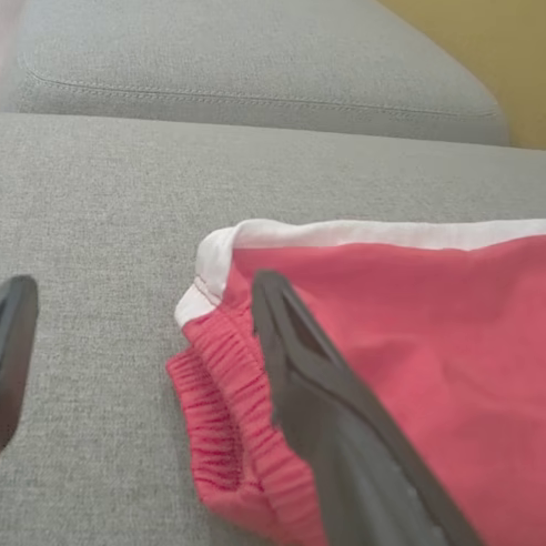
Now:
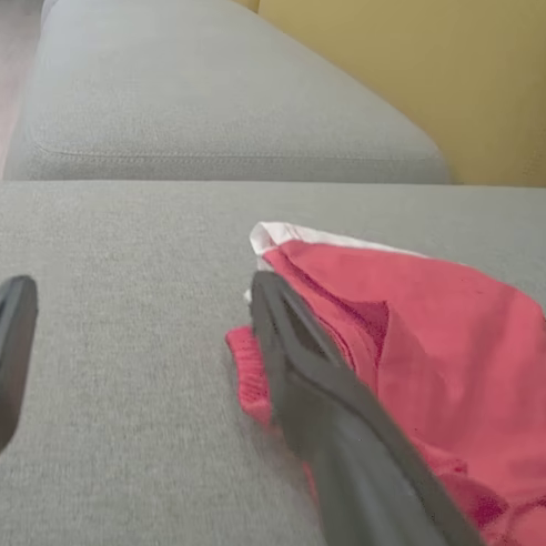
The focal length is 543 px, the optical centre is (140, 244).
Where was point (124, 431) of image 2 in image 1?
[113, 496]
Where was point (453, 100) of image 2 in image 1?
[519, 48]
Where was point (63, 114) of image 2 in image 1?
[63, 37]
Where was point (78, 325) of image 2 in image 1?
[56, 319]
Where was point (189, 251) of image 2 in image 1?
[212, 217]
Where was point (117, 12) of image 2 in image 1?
out of view
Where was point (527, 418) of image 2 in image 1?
out of view
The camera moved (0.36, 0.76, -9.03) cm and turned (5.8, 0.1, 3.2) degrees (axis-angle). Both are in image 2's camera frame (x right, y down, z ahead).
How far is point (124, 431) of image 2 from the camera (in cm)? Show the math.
Same point in image 1: (113, 496)
Lens distortion: small
With the camera's turn undone = (113, 496) rotated by (-5.8, -0.1, -3.2) degrees = (127, 568)
Shift in y = 568 - 431 = 137 px
Pixels from centre = 568 - 244 = 324 px
Depth = (focal length * move down - pixels from centre * move ahead) / shift = (543 * 0.76 - 324 * (-9.03)) / 137 = (412.68 - (-2925.72)) / 137 = 3338.4 / 137 = 24.4 cm
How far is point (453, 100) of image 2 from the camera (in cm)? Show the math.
Same point in image 1: (519, 48)
Lens distortion: too large to triangulate
Depth ≈ 74.0 cm
